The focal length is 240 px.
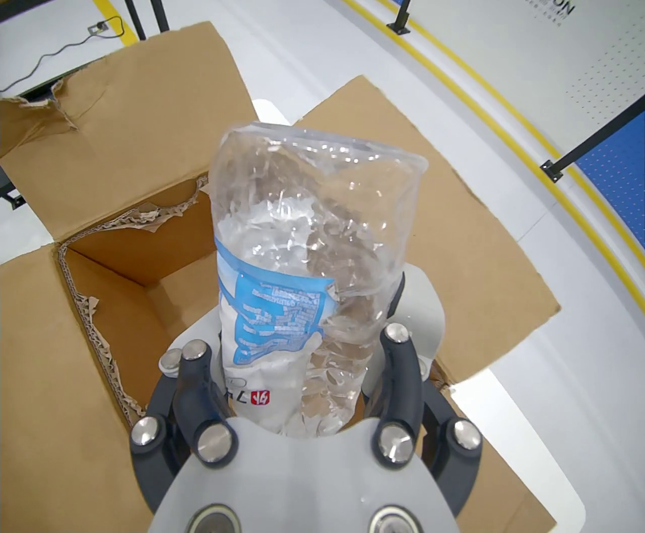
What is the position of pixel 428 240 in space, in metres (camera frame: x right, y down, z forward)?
(0.103, -0.025, 0.226)

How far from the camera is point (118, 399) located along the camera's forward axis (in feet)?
0.60

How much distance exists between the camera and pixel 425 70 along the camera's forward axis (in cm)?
154.1

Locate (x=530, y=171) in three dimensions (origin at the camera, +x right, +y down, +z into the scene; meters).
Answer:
(1.311, -0.599, 1.423)

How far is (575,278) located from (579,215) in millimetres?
450

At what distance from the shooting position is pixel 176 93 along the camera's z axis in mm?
218

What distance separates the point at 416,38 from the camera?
157.1 centimetres

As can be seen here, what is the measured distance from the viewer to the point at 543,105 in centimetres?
131.9

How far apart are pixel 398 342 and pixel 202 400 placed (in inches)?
2.42

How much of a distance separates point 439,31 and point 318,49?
812mm

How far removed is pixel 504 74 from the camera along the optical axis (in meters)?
1.37

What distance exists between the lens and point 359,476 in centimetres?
5.3

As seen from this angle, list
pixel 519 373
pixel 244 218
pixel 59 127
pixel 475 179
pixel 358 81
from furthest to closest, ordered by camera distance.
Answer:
pixel 475 179 > pixel 519 373 > pixel 358 81 > pixel 59 127 > pixel 244 218

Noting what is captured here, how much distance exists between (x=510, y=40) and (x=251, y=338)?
208.1 centimetres

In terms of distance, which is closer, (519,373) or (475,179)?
(519,373)

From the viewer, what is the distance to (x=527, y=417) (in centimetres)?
95.2

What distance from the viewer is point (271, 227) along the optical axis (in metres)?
0.08

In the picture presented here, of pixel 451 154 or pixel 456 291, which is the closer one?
pixel 456 291

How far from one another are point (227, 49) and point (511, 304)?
358mm

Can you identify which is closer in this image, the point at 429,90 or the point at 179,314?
the point at 179,314

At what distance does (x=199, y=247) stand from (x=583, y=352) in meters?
1.68

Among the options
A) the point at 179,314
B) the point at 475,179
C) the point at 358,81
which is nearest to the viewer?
the point at 358,81

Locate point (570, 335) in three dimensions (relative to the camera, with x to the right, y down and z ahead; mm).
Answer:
(1212, 316, 1107)
